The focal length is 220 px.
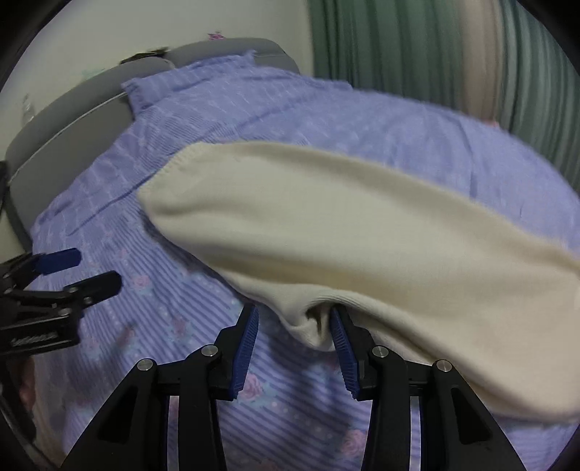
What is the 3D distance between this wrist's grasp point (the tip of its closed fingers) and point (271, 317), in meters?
0.054

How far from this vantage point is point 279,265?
0.550ft

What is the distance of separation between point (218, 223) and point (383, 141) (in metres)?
0.329

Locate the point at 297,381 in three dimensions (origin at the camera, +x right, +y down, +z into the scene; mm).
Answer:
(3, 94, 140)

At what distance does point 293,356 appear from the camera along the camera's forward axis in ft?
0.502

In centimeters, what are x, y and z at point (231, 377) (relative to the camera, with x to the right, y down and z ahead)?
(-2.0, 4.2, 6.2)

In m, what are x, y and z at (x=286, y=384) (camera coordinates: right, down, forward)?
(-0.005, 0.097, 0.139)

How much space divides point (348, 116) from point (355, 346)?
0.566 metres

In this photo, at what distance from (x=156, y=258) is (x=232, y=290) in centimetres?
11.8

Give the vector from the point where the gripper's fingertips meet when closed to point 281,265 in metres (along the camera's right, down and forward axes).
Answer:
(-0.010, -0.024, 0.038)

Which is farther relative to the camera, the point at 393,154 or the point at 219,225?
the point at 393,154

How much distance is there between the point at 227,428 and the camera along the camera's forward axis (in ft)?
0.383

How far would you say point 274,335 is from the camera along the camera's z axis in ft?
0.543

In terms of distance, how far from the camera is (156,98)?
0.583 m

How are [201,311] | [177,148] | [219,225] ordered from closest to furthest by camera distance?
[201,311]
[219,225]
[177,148]

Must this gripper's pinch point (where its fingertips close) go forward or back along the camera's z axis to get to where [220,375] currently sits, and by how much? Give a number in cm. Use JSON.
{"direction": "back", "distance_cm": 6.6}

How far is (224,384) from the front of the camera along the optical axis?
0.058 meters

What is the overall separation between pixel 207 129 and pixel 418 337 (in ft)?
1.817

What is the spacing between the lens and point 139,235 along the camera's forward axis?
26.9 cm

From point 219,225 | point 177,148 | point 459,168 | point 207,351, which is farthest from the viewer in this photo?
point 177,148

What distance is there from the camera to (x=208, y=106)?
489 millimetres

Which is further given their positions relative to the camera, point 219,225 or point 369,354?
point 219,225

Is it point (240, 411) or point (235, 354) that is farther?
point (240, 411)

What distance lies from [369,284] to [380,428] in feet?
0.363

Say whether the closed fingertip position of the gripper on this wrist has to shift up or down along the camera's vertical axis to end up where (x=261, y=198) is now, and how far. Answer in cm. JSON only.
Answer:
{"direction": "up", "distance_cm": 8.7}

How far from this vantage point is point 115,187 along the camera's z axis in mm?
391

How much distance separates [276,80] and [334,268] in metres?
0.862
